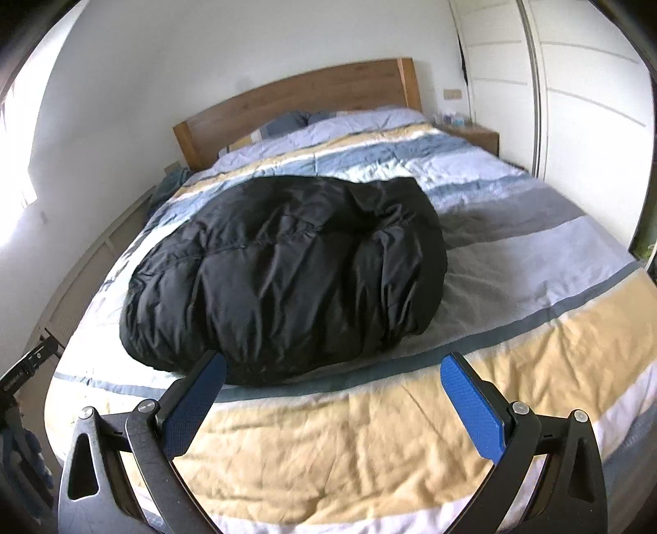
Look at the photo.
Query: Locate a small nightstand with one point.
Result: (x=476, y=134)
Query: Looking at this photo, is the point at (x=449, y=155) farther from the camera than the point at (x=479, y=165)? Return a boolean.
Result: true
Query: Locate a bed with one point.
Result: (x=534, y=288)
